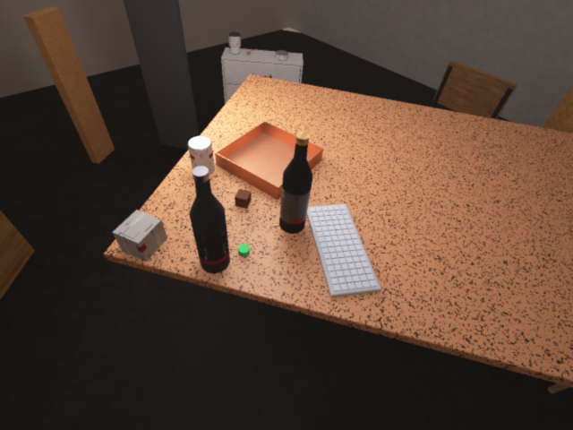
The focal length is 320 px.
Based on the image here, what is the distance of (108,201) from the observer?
215.6cm

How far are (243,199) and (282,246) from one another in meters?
0.189

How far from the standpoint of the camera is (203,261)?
771 mm

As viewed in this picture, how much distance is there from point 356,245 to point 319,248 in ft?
0.348

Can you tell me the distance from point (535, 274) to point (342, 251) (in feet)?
1.755

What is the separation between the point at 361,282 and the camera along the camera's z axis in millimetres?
798

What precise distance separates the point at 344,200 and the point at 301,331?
0.897 m

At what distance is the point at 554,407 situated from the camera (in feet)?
4.827

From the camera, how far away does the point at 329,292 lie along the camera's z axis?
2.580 feet

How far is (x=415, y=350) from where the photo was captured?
1.606 metres

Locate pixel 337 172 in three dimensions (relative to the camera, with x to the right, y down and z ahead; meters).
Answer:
(0.180, -0.149, 1.112)

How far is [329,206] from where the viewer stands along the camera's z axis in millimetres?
971

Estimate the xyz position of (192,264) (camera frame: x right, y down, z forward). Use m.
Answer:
(-0.240, 0.128, 0.816)

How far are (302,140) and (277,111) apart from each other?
2.363ft

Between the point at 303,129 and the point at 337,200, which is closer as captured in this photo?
the point at 337,200

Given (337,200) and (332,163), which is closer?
(337,200)

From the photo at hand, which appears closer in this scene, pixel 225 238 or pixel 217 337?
pixel 225 238

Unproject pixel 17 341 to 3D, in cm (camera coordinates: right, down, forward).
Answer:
(-127.4, 60.0, 150.5)

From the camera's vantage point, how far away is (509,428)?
140.0cm

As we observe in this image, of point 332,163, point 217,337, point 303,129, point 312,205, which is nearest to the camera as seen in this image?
point 312,205

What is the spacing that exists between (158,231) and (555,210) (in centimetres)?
124.5

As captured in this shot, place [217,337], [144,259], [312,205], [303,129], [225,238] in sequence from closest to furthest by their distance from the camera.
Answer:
[225,238] → [144,259] → [312,205] → [303,129] → [217,337]

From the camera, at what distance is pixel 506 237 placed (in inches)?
37.61
